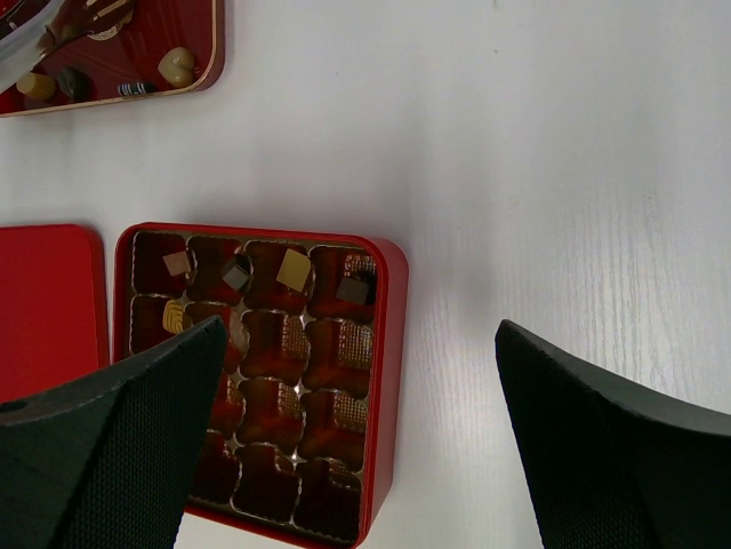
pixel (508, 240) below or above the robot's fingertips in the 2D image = Above
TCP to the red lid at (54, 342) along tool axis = 0.11m
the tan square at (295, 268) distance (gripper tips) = 0.15m
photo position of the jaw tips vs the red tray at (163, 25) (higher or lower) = Lower
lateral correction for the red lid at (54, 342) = Left
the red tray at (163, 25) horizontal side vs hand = Left
